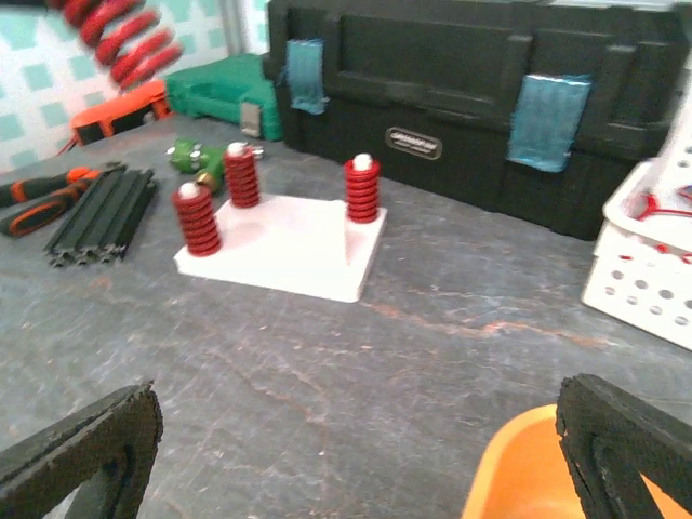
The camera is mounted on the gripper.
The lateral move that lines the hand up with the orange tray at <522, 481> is 7.9 cm right.
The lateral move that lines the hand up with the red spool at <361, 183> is 0.9 cm right.
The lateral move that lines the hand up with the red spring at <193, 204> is 11.9 cm left.
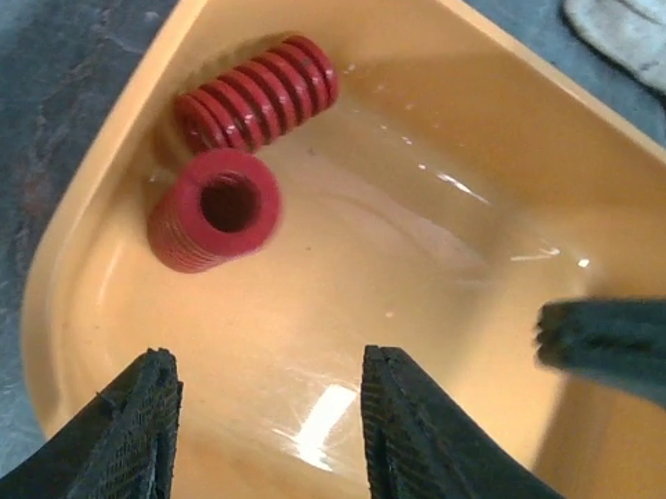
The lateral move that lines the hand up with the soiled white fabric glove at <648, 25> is 19.0 cm right.
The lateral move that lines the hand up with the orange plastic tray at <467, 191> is 8.1 cm right.
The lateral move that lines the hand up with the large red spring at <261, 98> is 0.6 cm left.
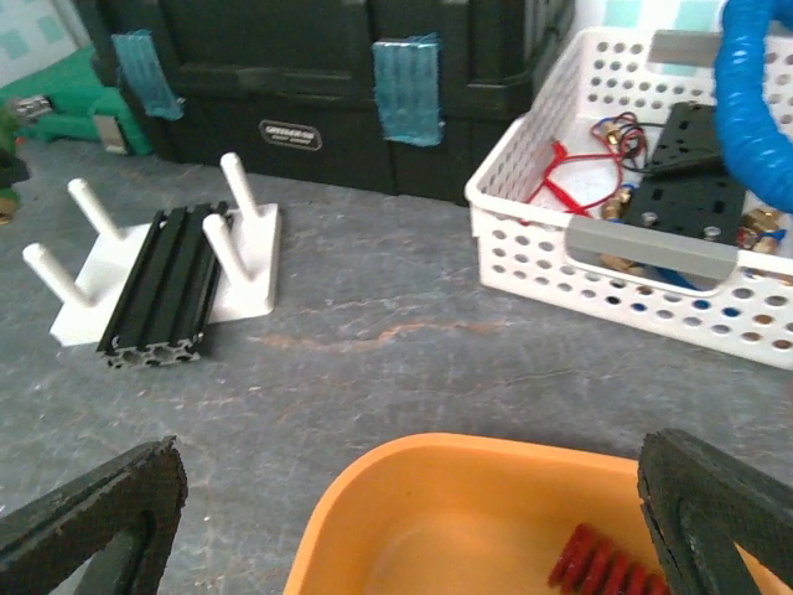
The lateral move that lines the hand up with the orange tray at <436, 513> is 1.8 cm right.
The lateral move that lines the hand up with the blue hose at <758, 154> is 18.1 cm right.
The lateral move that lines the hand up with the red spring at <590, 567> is 7.8 cm right.
